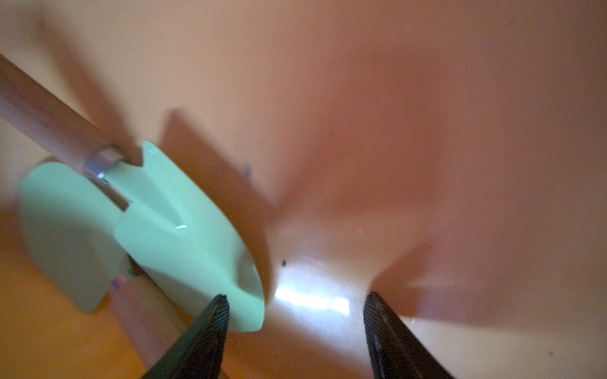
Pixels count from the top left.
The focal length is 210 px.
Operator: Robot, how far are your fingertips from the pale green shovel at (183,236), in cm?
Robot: 6.8 cm.
